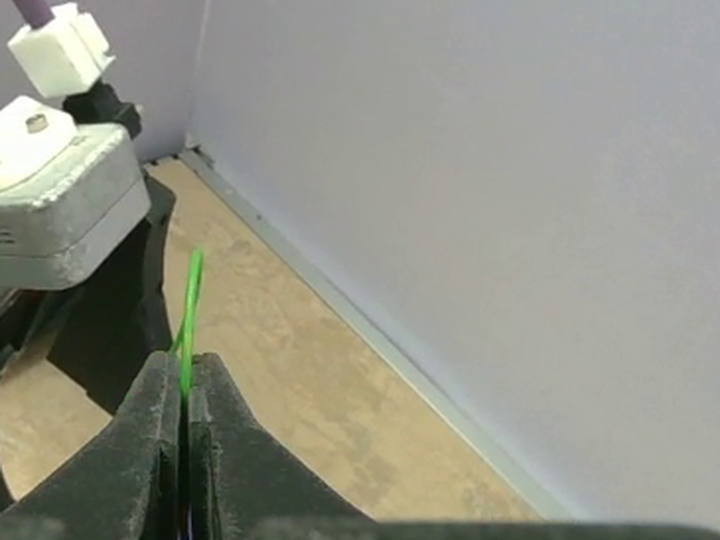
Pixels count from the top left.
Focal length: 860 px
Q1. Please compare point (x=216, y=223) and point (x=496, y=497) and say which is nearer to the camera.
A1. point (x=496, y=497)

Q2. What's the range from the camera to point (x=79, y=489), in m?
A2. 0.082 m

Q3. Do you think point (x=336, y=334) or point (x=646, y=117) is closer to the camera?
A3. point (x=646, y=117)

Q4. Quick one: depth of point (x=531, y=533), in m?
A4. 0.036 m

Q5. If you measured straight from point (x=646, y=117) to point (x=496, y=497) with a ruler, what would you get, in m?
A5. 0.324 m

